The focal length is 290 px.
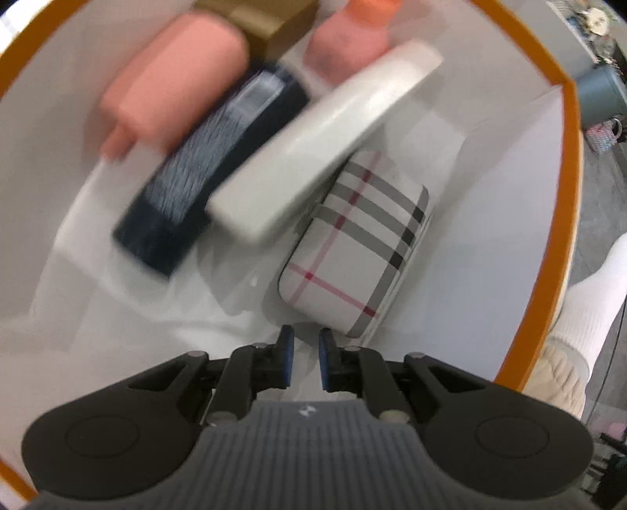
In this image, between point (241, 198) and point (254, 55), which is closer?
point (241, 198)

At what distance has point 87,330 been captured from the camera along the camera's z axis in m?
0.15

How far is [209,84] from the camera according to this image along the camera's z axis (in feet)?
0.44

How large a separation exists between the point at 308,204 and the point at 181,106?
0.10 metres

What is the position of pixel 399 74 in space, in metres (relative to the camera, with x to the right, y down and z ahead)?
(0.050, -0.103, 0.131)

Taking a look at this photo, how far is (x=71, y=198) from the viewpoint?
14.3 cm

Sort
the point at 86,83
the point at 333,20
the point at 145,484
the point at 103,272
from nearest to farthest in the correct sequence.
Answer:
the point at 145,484
the point at 86,83
the point at 333,20
the point at 103,272

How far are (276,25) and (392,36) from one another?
79mm

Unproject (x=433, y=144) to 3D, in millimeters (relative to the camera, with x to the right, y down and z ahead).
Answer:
(96, -91, 198)

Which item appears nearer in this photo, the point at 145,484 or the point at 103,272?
the point at 145,484

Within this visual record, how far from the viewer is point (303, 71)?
177 millimetres

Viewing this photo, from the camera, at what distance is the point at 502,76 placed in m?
0.13

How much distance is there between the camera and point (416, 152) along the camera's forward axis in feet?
0.64

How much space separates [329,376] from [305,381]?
0.323 ft

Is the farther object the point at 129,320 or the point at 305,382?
the point at 305,382

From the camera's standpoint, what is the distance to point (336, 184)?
168 mm

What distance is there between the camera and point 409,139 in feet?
0.64

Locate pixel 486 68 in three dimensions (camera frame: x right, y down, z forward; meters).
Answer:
(0.113, -0.123, 0.129)

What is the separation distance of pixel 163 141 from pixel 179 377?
0.408 feet

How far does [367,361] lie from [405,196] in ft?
0.39

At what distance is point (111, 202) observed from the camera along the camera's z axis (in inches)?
6.08

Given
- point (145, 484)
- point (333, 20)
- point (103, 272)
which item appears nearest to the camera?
point (145, 484)

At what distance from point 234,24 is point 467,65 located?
14.7 cm
